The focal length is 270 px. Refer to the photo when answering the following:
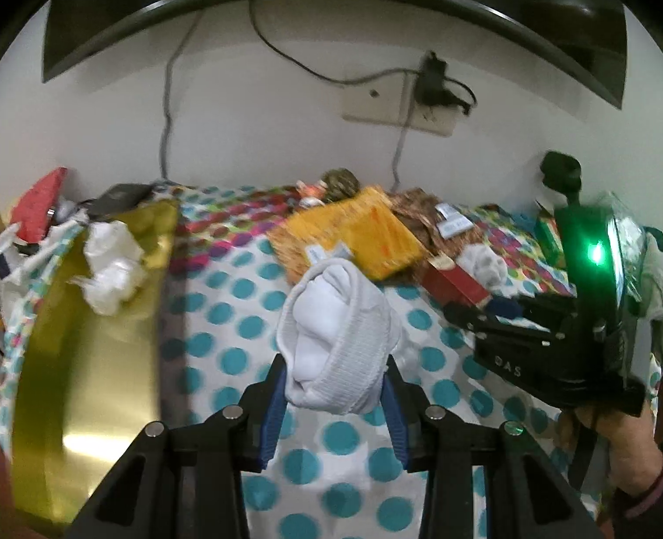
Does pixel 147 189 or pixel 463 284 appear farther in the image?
pixel 147 189

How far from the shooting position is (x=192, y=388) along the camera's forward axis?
16.5cm

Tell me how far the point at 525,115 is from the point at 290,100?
37.9 cm

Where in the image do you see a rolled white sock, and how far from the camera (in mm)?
(338, 337), 95 mm

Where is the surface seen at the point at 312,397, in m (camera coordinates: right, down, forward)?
(-0.007, 0.048, 0.092)

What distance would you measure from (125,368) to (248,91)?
37.7cm

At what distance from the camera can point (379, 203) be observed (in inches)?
9.62

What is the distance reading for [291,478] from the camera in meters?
0.126

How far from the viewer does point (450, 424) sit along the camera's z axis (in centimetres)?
6.6

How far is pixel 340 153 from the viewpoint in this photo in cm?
38.6

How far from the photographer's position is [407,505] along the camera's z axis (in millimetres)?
113

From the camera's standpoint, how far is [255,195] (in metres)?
0.390

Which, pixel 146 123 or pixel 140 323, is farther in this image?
pixel 146 123

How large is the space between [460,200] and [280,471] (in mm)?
465

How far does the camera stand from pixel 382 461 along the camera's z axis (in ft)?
0.449

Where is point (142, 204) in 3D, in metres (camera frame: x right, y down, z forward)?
(-0.315, -0.115, 0.360)

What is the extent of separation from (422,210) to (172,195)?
1.253 feet

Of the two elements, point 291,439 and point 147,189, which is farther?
point 147,189

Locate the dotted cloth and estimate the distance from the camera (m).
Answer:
(215,332), 0.205 m
